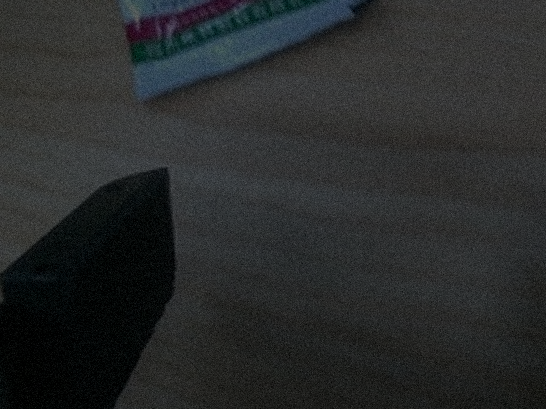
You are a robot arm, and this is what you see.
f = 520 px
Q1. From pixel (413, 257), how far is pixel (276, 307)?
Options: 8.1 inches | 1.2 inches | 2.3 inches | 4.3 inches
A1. 1.2 inches

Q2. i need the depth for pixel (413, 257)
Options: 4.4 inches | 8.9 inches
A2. 4.4 inches

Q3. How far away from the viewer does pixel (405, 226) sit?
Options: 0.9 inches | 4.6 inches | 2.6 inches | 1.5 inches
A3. 4.6 inches

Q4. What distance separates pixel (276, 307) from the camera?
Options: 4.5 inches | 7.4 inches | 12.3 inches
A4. 4.5 inches

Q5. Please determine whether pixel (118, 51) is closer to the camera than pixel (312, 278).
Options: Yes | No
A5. No

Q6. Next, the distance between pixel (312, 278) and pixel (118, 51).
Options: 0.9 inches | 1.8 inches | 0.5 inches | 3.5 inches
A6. 3.5 inches

